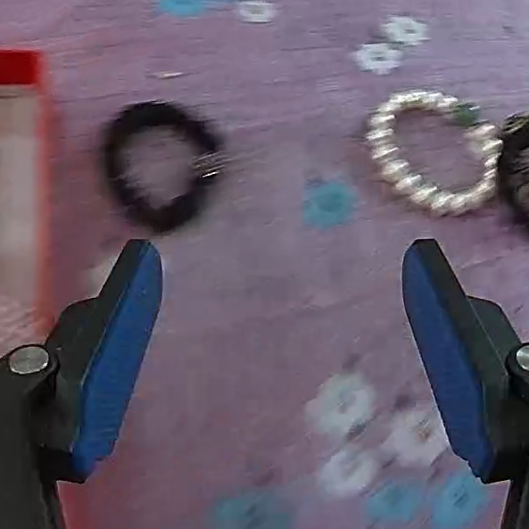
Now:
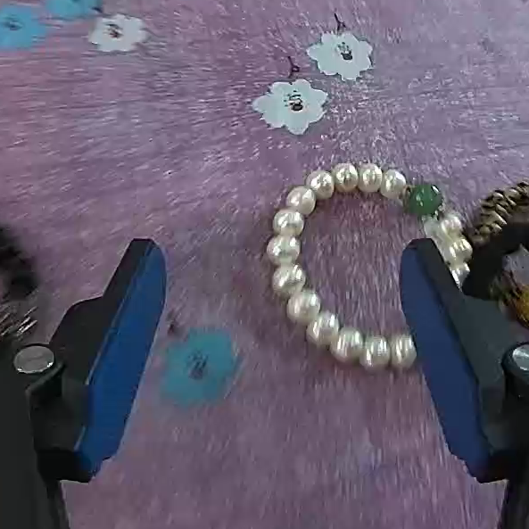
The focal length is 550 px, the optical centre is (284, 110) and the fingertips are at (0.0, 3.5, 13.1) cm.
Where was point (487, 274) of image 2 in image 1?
[511, 156]
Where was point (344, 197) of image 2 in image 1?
[414, 112]
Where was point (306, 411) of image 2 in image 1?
[399, 235]
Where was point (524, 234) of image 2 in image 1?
out of view
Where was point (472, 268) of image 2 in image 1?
[502, 153]
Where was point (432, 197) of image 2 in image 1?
[472, 112]
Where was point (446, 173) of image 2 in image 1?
[482, 103]
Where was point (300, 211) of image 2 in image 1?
[386, 117]
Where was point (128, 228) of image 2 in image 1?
[277, 122]
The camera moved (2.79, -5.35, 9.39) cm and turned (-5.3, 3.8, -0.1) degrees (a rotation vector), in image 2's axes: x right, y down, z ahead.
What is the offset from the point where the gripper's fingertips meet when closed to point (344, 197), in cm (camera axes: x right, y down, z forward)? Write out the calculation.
Same point in image 1: (414, 112)
Lens distortion: small
Corrected for the turn = (414, 112) rotated by (5.3, -3.8, 0.1) degrees = (376, 61)
Parallax in y = 61 - 197 = -136 px
Pixels from centre = 61 - 110 = -49 px
Depth = (focal length * move down - pixels from centre * move ahead) / parallax = (550 * (-5.35) - (-49) * 9.39) / (-136) = (-2942.5 - (-460.11)) / (-136) = -2482.39 / (-136) = 18.3 cm
Right of the camera = (x - centre x) * depth / focal length = (344 - 284) * 18.3 / 550 = 2.0 cm
Down from the camera = (y - centre y) * depth / focal length = (197 - 110) * 18.3 / 550 = 2.9 cm
Offset = (right, down, depth) - fingertips = (2.0, 2.9, 18.3) - (0.0, 3.5, 13.1) = (2.0, -0.6, 5.2) cm
If I closed now, would that point be between the fingertips? no
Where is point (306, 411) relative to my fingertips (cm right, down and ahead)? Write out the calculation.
Same point in image 1: (399, 235)
Lens distortion: too large to triangulate
Estimated depth: about 13.9 cm
Right of the camera: about 0.6 cm
Down from the camera: about 8.5 cm
Offset = (right, down, depth) - fingertips = (0.6, 8.5, 13.9) - (0.0, 3.5, 13.1) = (0.6, 5.0, 0.8) cm
If I closed now, would that point be between the fingertips? no
